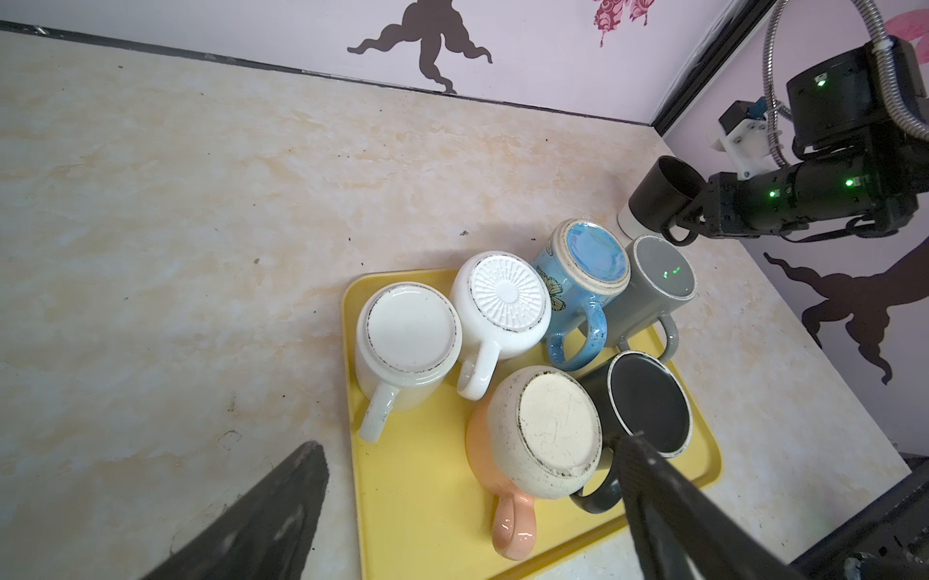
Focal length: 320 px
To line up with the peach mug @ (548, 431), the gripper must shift right.
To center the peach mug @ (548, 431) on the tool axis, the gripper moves 5.8 centimeters to the right and 11.0 centimeters down.
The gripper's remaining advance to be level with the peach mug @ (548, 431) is 9.9 centimeters.
